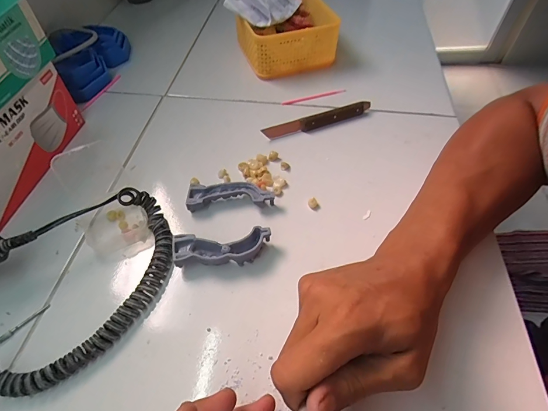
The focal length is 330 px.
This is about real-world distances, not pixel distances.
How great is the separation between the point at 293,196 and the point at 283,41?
0.750 ft

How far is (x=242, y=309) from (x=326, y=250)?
95 mm

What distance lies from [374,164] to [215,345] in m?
0.257

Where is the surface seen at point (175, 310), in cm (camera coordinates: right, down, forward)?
(-8.4, 9.0, 28.5)

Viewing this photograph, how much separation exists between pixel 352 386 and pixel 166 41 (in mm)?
637

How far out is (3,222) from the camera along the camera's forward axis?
1.088 feet

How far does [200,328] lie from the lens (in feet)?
0.904

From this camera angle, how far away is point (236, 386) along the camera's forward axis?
25.0 centimetres

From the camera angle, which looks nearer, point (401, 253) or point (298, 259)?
point (401, 253)

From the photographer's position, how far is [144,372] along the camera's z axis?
0.842 ft

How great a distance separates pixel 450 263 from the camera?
24.7 cm

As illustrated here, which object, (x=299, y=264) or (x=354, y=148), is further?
(x=354, y=148)

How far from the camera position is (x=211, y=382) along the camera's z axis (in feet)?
0.823

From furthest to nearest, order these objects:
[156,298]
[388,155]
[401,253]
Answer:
[388,155] → [156,298] → [401,253]

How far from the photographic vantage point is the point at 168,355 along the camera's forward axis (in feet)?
0.867

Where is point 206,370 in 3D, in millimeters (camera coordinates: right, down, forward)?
(-52, 127, 256)

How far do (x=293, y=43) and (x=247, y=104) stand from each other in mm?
103

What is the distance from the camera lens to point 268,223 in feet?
1.103

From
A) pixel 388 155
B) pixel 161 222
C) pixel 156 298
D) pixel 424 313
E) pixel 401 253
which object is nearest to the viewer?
pixel 424 313

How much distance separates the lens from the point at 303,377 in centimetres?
18.5

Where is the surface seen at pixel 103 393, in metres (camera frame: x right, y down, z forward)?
(-0.128, 0.141, 0.249)

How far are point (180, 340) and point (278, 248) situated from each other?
0.116 meters

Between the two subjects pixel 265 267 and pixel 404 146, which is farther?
pixel 404 146
